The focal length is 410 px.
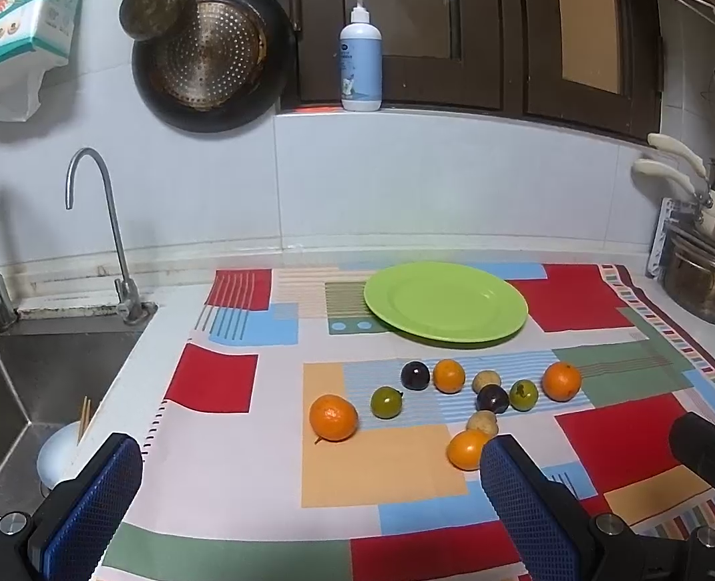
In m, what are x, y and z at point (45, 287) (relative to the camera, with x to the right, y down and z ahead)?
(-0.544, -0.016, 0.567)

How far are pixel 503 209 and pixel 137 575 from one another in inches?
25.82

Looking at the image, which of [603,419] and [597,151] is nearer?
[603,419]

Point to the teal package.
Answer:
[6,11]

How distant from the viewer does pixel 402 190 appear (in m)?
0.596

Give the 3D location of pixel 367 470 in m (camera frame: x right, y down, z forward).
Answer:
(0.010, 0.139, 0.297)

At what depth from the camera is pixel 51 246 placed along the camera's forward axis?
55.5 centimetres

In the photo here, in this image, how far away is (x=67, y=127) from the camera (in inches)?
18.78

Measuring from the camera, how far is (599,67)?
0.595 metres

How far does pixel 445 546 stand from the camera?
0.768 ft

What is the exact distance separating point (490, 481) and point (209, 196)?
563mm

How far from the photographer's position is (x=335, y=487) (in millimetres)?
281

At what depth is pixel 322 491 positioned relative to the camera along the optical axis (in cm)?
27.7

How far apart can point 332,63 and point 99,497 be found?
630 mm

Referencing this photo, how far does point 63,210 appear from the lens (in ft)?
1.749

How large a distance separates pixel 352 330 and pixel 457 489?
0.807 feet

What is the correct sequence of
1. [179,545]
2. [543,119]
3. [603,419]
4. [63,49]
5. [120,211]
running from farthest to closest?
[543,119] > [120,211] > [63,49] > [603,419] > [179,545]

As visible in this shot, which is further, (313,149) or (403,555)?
(313,149)
